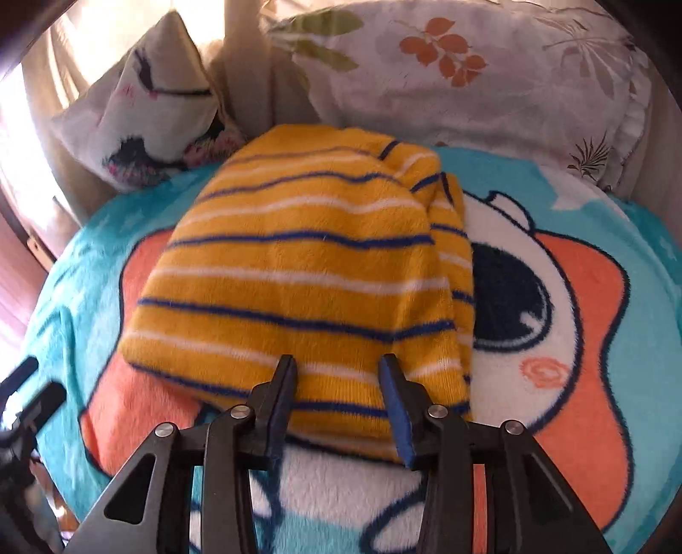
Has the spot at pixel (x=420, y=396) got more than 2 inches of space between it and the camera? yes
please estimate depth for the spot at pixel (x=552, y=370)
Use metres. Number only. 0.113
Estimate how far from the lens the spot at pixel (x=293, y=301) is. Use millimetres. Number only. 105
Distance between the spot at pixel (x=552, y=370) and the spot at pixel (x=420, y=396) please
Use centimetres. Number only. 10.8
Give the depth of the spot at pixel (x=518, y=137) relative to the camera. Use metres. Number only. 0.205
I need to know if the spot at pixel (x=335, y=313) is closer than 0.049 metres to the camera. no
